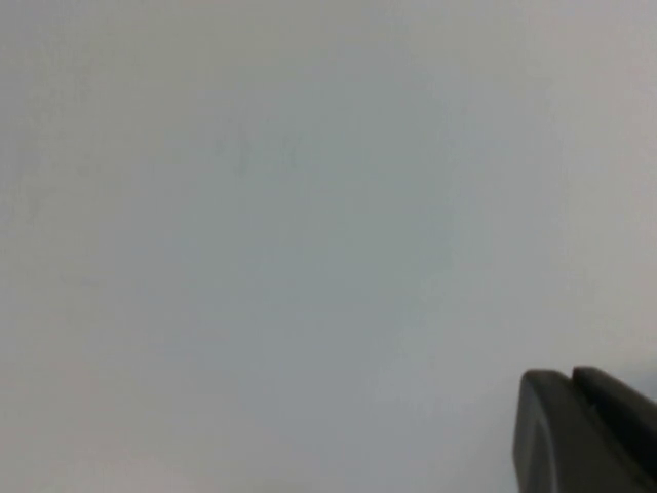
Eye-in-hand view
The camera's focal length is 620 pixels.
(1) I need the actual distance from pixel [402, 43] to pixel [84, 172], not the on-screen one. Use inches.
Solution: About 11.8 inches
(2) Tell me the distance between pixel [62, 364] and pixel [297, 332]. Use inches.
Solution: About 8.8 inches
(3) Estimate the camera's range to pixel [84, 172]. Use inches.
Solution: About 21.8 inches
(4) Pixel [402, 43] is how far from the camera, in inches?
Solution: About 20.9 inches
(5) If I'm looking through this camera, how far away is pixel [297, 332], in inches?
Solution: About 22.8 inches
